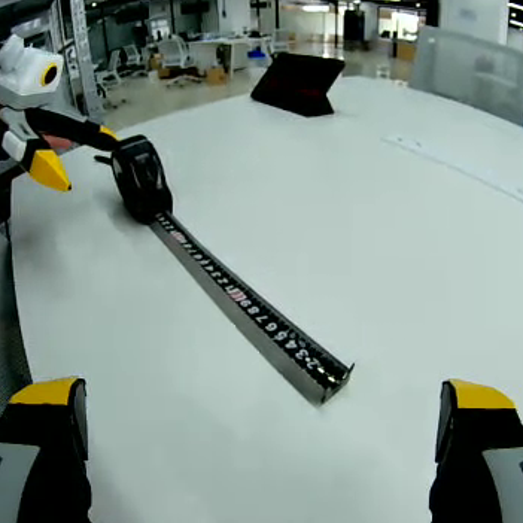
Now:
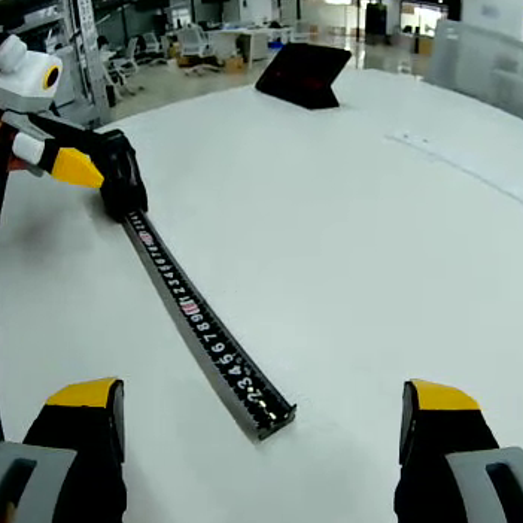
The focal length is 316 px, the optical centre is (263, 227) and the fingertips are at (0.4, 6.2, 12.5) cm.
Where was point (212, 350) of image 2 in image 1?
[266, 329]
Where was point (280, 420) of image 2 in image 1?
[338, 384]
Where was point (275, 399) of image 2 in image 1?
[332, 365]
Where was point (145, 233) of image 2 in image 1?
[176, 232]
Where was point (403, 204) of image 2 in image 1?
[406, 200]
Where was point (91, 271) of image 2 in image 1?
[119, 272]
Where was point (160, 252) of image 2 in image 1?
[195, 248]
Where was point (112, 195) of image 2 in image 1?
[138, 198]
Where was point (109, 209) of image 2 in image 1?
[133, 211]
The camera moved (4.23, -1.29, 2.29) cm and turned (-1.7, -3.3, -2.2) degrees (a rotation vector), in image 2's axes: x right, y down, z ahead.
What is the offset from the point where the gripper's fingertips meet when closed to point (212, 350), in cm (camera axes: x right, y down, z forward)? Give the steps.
Same point in image 1: (266, 329)
Lens distortion: small
Corrected for the turn = (266, 329) rotated by (1.7, 3.3, 2.2) degrees = (280, 319)
Disparity in x = 280 - 212 = 68 px
Pixels from centre = 280 - 263 = 17 px
Depth = (focal length * move right - pixels from centre * move ahead) / disparity = (316 * 4.23 - 17 * 2.29) / 68 = (1336.68 - 38.93) / 68 = 1297.75 / 68 = 19.1 cm
Right of the camera: about -3.3 cm
Down from the camera: about 7.9 cm
From the fingertips = (right, down, depth) - fingertips = (-3.3, 7.9, 19.1) - (0.4, 6.2, 12.5) = (-3.7, 1.7, 6.6) cm
Between the fingers? no
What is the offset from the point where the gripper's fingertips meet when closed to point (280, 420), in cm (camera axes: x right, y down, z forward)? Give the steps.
Same point in image 1: (338, 384)
Lens distortion: too large to triangulate
Depth by eye: about 14.5 cm
Right of the camera: about 0.9 cm
Down from the camera: about 10.2 cm
From the fingertips = (right, down, depth) - fingertips = (0.9, 10.2, 14.5) - (0.4, 6.2, 12.5) = (0.5, 4.0, 2.0) cm
Between the fingers? no
